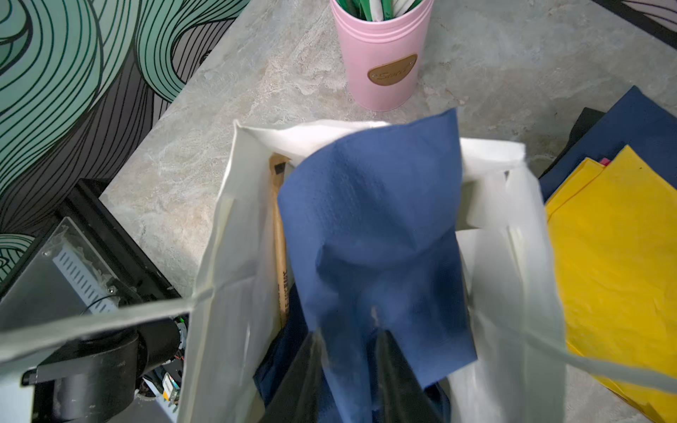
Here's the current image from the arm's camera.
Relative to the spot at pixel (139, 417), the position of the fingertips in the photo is higher.
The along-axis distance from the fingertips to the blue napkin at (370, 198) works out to 2.6 centimetres.
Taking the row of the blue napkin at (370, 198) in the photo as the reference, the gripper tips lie below it.
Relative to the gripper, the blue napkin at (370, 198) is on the right.
